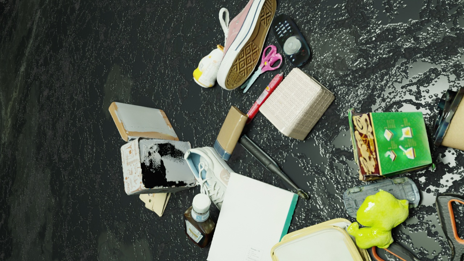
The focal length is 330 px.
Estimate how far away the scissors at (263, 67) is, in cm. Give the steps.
Edges: (274, 45), (243, 93)
True size across the line of sight ≈ 13.2 cm
Size in pixels = √((274 − 243)² + (93 − 45)²) = 57 px
Depth = focal length × true size / size in pixels = 330 × 13.2 / 57 = 76.4 cm
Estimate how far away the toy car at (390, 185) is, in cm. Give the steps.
Edges: (344, 203), (418, 190)
True size across the line of sight ≈ 12.9 cm
Size in pixels = √((418 − 344)² + (203 − 190)²) = 75 px
Depth = focal length × true size / size in pixels = 330 × 12.9 / 75 = 56.8 cm
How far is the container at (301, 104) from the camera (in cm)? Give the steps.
Edges: (317, 81), (278, 130)
True size across the line of sight ≈ 12.5 cm
Size in pixels = √((317 − 278)² + (130 − 81)²) = 63 px
Depth = focal length × true size / size in pixels = 330 × 12.5 / 63 = 65.5 cm
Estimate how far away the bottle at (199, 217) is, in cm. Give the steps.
Edges: (195, 195), (204, 247)
True size across the line of sight ≈ 11.9 cm
Size in pixels = √((204 − 195)² + (247 − 195)²) = 53 px
Depth = focal length × true size / size in pixels = 330 × 11.9 / 53 = 74.1 cm
